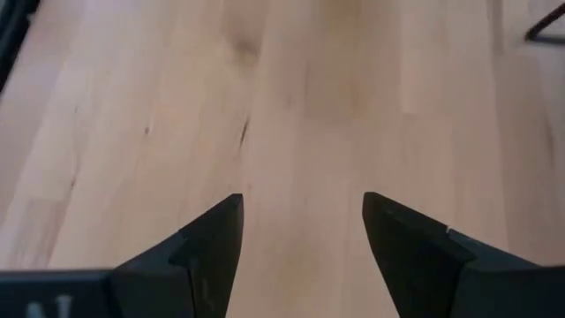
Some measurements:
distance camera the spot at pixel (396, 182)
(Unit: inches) It's 10.1 in away.
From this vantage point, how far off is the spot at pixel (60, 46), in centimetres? 28.7 cm, roughly.
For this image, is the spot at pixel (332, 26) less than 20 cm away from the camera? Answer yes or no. No
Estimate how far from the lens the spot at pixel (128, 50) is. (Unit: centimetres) 28.9 cm or so.
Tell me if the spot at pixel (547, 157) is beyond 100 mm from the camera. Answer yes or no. Yes
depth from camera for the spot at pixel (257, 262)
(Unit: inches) I'd say 9.2 in.
